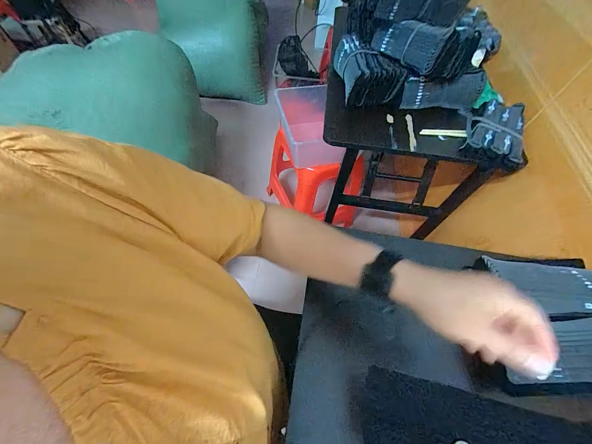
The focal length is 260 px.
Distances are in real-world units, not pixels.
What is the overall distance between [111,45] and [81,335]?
1.103 meters

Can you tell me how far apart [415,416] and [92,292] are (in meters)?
0.382

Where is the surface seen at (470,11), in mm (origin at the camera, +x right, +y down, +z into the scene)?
(563, -680, 830)

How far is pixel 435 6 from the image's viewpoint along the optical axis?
0.579m

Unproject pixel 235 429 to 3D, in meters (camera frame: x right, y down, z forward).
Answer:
(-0.053, 0.181, 0.224)

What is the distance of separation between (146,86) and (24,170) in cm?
105.3

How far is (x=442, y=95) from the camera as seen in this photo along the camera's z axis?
0.631 m

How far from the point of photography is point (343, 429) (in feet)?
1.096

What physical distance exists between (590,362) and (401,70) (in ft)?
2.043

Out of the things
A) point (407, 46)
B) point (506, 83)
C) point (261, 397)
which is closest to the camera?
point (261, 397)

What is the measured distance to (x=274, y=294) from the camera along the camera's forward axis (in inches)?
40.63

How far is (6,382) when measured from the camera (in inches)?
4.77

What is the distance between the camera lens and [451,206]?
29.19 inches

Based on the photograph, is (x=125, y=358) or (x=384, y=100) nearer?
(x=125, y=358)

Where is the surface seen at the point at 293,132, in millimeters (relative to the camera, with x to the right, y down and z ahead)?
(-10, -358, 1026)

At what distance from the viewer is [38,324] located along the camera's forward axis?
13.6 cm

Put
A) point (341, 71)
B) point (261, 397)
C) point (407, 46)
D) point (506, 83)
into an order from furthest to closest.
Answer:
1. point (506, 83)
2. point (341, 71)
3. point (407, 46)
4. point (261, 397)

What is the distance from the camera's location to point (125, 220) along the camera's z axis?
7.64 inches

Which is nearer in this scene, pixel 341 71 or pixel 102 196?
pixel 102 196

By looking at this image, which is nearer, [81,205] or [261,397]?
[81,205]

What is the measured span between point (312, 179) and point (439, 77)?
1.594 feet

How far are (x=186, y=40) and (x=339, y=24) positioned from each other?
4.370ft

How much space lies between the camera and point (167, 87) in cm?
103.2
